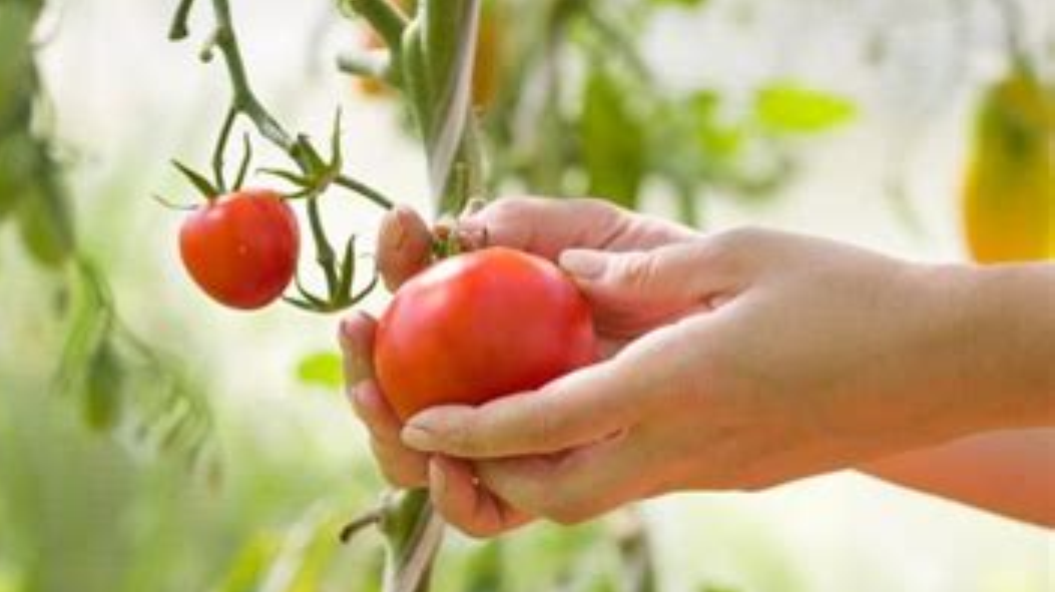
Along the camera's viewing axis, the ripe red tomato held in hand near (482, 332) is 1.43m out.
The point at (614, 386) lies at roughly 1.40m from the camera.
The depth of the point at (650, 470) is 1.44m.
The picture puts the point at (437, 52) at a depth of 1.53m.
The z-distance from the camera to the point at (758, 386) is 1.40m.
